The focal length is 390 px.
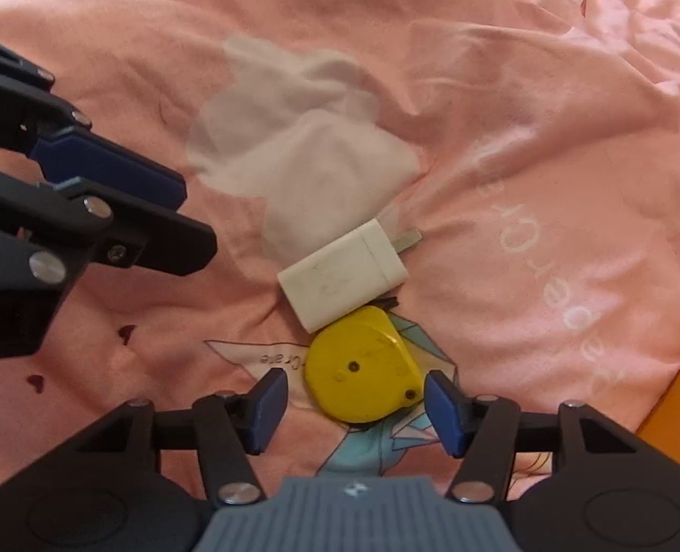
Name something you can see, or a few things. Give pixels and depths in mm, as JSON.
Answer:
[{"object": "pink duvet", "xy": [524, 112], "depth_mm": 187}, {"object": "yellow tape measure", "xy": [362, 365], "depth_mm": 186}, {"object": "white charger", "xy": [346, 279], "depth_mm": 185}]

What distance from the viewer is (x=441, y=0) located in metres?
0.21

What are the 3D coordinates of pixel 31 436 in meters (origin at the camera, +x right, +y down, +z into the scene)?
(-0.134, 0.068, 0.123)

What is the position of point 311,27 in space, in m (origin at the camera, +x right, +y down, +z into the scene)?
(-0.019, -0.149, 0.206)

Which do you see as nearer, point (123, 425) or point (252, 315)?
point (123, 425)

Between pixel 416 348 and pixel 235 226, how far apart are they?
0.10 meters

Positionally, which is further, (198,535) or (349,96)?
(349,96)

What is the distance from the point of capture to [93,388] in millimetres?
172

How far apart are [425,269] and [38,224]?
0.562ft

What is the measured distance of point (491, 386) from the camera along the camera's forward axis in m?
0.18

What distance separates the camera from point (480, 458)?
0.07m

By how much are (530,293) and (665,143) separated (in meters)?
0.17

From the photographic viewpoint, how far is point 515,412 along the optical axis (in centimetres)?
8.6

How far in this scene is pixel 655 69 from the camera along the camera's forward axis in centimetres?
22.2

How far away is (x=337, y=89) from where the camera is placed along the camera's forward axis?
0.20 metres

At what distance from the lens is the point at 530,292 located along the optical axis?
0.604 ft

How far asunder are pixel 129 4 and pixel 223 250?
0.451ft

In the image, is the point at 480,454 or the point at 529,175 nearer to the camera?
the point at 480,454
